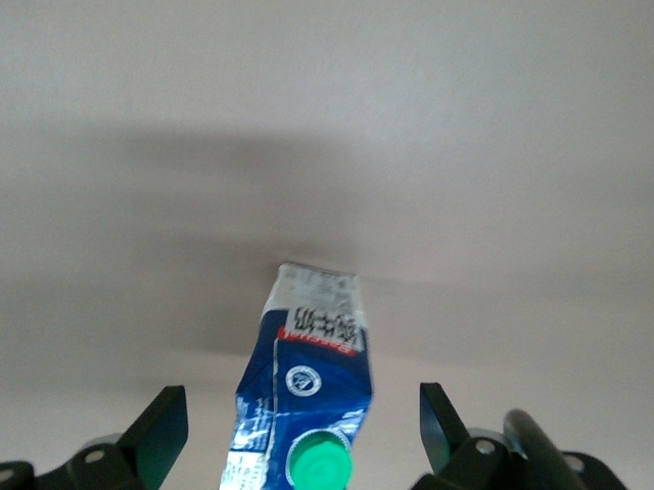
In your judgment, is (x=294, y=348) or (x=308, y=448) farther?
(x=294, y=348)

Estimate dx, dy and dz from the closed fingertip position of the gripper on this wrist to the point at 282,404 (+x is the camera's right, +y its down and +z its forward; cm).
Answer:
(-1.2, 1.8, 3.1)

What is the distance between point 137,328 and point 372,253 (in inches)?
9.61

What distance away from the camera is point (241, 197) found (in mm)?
357

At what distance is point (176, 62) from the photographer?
32.3 cm

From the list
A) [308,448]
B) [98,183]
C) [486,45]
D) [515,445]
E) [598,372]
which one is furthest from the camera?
[598,372]

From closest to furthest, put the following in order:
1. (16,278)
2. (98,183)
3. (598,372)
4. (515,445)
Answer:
(515,445) < (98,183) < (16,278) < (598,372)

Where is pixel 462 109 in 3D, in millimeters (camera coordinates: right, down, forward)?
(115, -118, 340)

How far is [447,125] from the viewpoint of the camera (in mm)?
344

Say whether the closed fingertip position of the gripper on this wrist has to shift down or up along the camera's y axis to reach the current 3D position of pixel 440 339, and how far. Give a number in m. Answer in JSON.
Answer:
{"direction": "down", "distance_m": 0.036}

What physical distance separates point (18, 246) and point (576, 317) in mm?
549

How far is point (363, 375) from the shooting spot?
0.220 metres

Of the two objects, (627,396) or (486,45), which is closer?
(486,45)

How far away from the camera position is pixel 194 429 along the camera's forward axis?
42.9 centimetres

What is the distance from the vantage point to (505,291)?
0.392 metres

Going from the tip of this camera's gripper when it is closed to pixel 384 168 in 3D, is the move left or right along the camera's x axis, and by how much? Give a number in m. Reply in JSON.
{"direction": "right", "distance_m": 0.060}

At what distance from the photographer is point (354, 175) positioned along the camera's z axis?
1.162 ft

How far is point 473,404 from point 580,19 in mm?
380

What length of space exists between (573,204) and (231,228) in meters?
0.321

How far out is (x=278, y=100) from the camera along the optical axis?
334 mm

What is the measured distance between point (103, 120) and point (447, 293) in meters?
0.350

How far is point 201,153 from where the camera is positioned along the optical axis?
1.131 ft

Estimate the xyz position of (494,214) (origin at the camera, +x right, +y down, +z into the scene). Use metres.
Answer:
(0.154, -0.030, 0.369)

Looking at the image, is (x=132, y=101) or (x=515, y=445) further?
(x=132, y=101)

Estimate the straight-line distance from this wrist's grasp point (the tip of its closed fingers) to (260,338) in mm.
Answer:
87

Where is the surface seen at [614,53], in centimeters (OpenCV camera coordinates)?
(24.0, -16.3, 33.1)

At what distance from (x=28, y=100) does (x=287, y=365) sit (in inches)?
12.46
